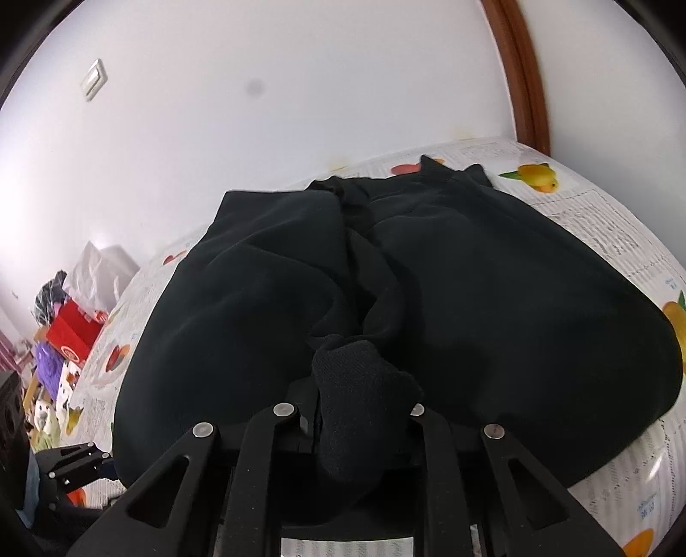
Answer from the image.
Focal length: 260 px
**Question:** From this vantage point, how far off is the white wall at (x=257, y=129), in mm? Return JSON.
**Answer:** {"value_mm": 394}

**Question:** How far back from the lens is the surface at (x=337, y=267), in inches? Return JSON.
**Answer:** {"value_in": 6.8}

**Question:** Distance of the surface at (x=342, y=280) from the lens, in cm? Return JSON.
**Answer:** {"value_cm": 16.6}

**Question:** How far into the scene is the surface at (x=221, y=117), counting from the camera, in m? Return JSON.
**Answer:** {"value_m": 0.371}

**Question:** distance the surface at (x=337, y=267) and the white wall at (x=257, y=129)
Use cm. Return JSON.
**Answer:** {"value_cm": 38.8}

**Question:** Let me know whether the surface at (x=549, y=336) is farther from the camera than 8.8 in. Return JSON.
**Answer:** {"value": false}

